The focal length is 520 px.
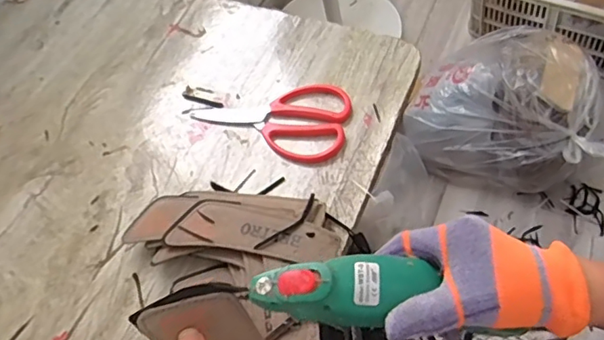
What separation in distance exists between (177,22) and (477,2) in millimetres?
809

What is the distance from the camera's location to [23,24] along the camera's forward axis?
808 millimetres

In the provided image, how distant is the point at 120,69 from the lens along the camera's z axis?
727 mm

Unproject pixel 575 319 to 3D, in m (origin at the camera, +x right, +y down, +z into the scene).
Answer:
(0.174, 0.096, 0.312)

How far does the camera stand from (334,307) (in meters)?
0.316

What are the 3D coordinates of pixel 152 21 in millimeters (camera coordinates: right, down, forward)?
(-197, -207, 763)

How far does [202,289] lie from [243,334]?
3.8 centimetres

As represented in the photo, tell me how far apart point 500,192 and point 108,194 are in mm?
770

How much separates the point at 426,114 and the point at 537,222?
330mm

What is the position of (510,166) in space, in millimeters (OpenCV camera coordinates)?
(417, -6, 984)

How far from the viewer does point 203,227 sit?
1.774 feet

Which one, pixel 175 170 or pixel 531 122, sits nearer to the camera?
pixel 175 170

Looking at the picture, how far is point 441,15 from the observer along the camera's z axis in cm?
138.9

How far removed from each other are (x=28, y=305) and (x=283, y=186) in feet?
0.860

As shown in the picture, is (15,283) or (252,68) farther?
(252,68)

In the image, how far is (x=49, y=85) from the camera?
2.408ft

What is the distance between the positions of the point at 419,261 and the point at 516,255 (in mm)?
63

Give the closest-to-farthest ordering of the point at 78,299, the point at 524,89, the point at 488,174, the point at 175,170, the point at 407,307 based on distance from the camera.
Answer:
1. the point at 407,307
2. the point at 78,299
3. the point at 175,170
4. the point at 524,89
5. the point at 488,174

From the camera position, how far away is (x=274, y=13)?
728 mm

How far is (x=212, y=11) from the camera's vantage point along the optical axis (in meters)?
0.752

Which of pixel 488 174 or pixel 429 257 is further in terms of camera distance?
pixel 488 174

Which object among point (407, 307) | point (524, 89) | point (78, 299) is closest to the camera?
point (407, 307)

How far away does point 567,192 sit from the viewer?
105.0 centimetres
